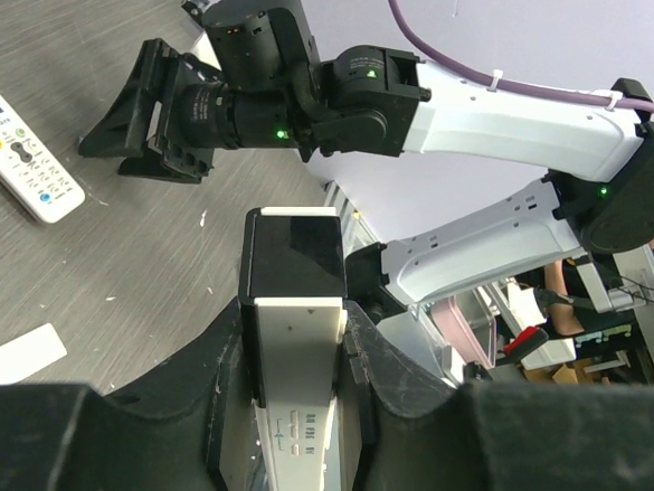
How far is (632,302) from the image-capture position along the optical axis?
3.226 ft

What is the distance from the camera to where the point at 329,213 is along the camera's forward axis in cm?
11.9

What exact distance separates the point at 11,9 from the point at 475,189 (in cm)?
69.0

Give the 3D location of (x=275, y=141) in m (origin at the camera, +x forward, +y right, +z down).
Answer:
(0.393, -0.043, -0.085)

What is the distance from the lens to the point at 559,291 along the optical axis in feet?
5.094

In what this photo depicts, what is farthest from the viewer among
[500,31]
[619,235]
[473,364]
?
[473,364]

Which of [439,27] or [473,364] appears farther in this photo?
[473,364]

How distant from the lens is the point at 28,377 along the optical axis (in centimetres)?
34.2

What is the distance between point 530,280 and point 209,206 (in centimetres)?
129.7

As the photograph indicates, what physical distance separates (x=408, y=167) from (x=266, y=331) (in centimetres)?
75.5

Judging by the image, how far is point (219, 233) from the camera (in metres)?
0.578

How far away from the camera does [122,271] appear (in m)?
0.445

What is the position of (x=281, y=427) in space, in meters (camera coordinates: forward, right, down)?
(0.143, -0.014, 0.054)

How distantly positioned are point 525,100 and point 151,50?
1.016 feet

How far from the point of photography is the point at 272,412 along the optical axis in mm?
137

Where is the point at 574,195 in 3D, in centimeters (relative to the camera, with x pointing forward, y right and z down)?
(44.4, 22.1, -4.5)

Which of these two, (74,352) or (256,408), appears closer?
(256,408)

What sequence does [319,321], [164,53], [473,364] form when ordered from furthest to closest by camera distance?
[473,364] → [164,53] → [319,321]

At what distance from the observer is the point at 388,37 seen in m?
0.710

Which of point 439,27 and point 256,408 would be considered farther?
point 439,27

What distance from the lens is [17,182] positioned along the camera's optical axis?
367 mm

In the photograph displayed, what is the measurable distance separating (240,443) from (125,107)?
0.383 metres

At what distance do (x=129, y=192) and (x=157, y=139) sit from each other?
0.374 ft
